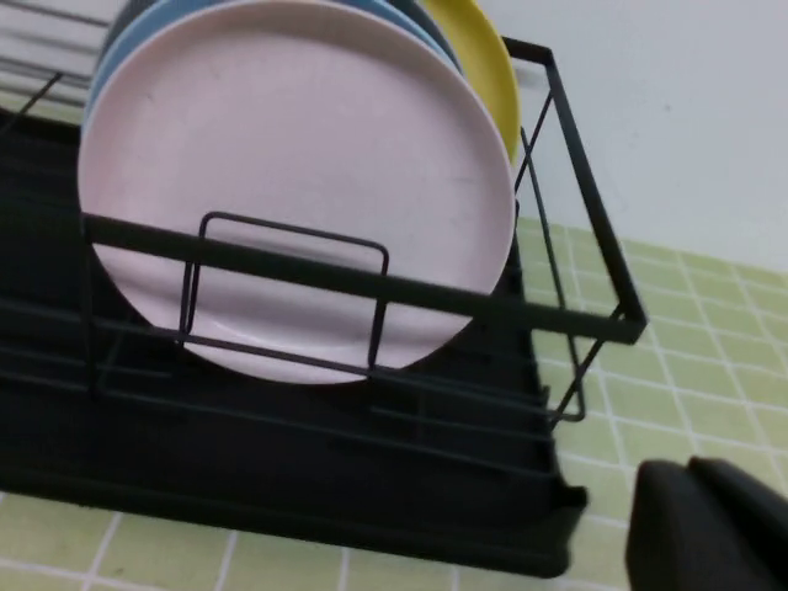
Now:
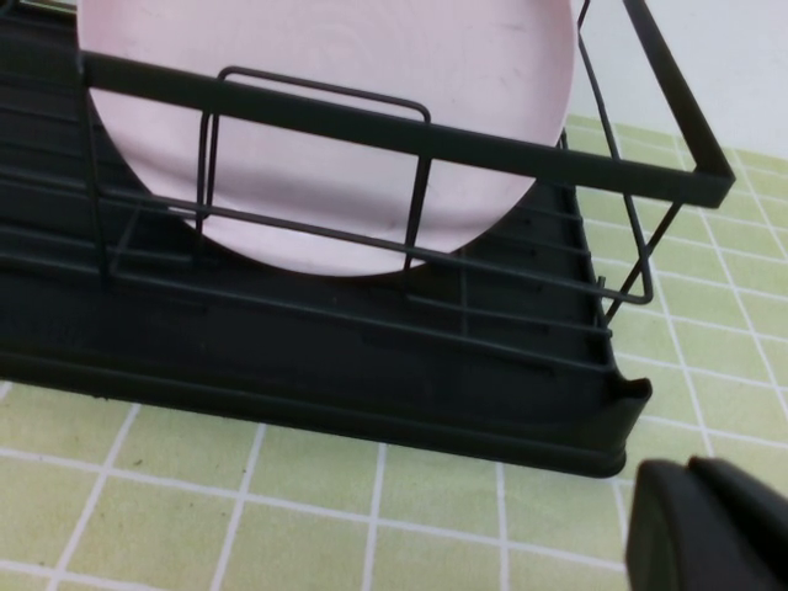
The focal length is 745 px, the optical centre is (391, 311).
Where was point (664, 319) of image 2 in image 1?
[607, 420]
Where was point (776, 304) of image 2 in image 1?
[712, 404]
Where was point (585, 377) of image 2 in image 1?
[532, 481]
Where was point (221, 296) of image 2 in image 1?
[199, 407]
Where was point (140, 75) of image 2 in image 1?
[136, 235]
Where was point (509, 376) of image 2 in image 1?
[463, 480]
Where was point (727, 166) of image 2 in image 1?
[640, 311]
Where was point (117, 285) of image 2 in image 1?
[104, 398]
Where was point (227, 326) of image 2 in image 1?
[204, 437]
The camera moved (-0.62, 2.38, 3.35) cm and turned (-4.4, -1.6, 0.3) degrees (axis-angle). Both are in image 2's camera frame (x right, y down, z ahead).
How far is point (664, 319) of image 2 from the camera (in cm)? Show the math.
Same point in image 1: (607, 420)
Lens distortion: small
Without the rotation = (607, 420) rotated by (4.4, 1.6, -0.3) degrees = (628, 362)
Parallax in y = 362 − 319 = 43 px
Pixels from centre = 362 − 311 = 51 px
Depth = (focal length × move down − pixels from centre × move ahead) ÷ parallax = (745 × 2.38 − 51 × 3.35) ÷ 43 = (1773.1 − 170.85) ÷ 43 = 1602.25 ÷ 43 = 37.3 cm
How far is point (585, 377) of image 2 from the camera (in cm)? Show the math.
Same point in image 1: (532, 481)
Lens distortion: small
Without the rotation = (532, 481) rotated by (4.4, 1.6, -0.3) degrees = (552, 422)
Parallax in y = 422 − 377 = 45 px
Pixels from centre = 422 − 311 = 111 px
Depth = (focal length × move down − pixels from centre × move ahead) ÷ parallax = (745 × 2.38 − 111 × 3.35) ÷ 45 = (1773.1 − 371.85) ÷ 45 = 1401.25 ÷ 45 = 31.1 cm
